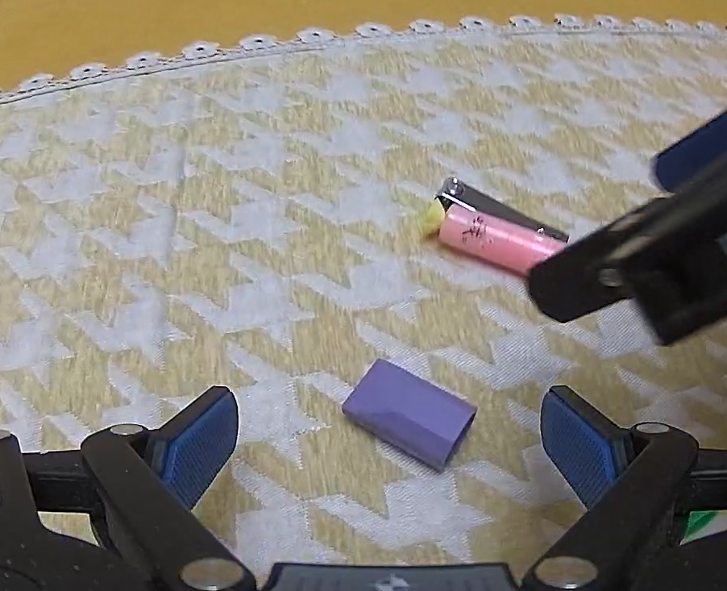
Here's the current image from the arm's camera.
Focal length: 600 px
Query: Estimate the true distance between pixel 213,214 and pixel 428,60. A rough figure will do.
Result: 16 centimeters
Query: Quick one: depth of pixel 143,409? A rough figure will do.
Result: 19 centimeters
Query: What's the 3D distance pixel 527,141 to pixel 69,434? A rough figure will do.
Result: 24 centimeters
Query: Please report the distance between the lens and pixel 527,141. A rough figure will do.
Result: 28 centimeters
